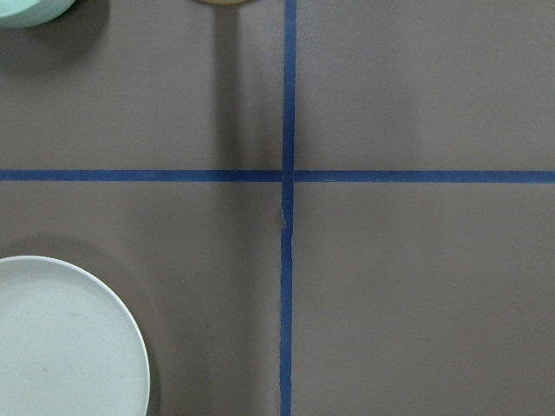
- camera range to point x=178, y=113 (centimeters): 34.8
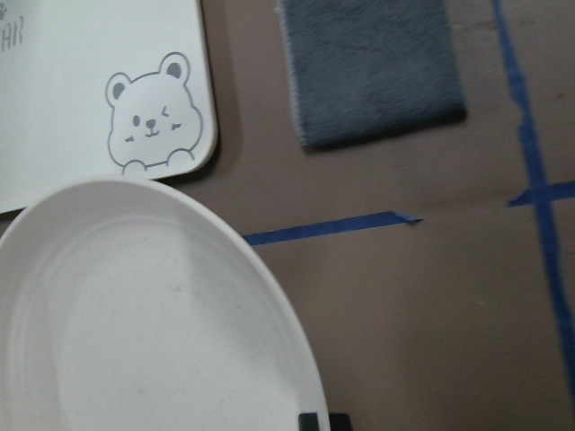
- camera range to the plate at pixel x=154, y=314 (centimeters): 19.8
